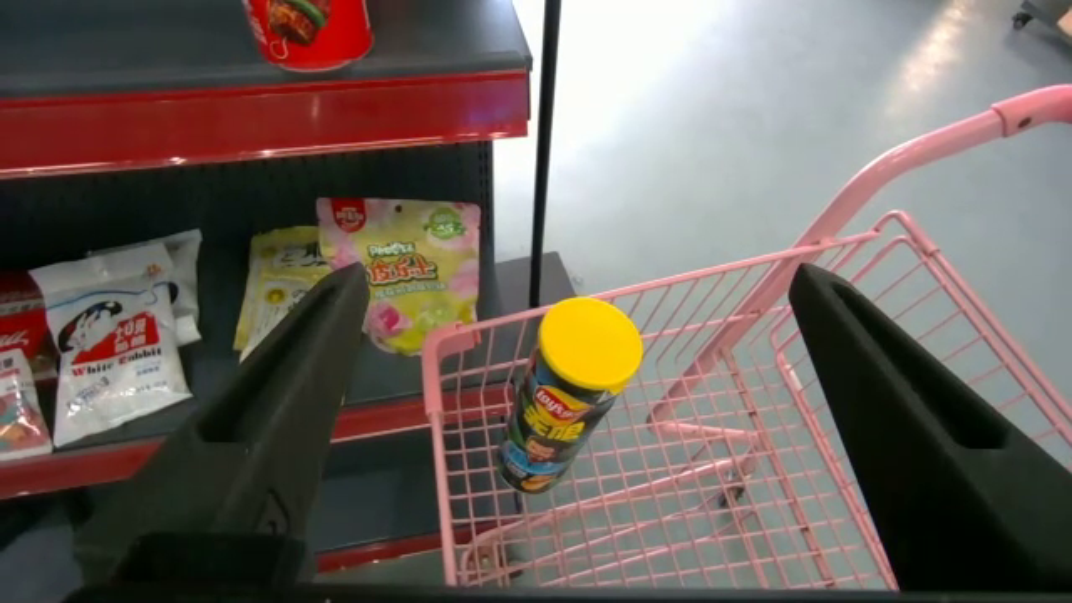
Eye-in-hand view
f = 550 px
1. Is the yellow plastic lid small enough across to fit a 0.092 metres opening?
yes
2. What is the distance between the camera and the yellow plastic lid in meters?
Depth: 0.346 metres.
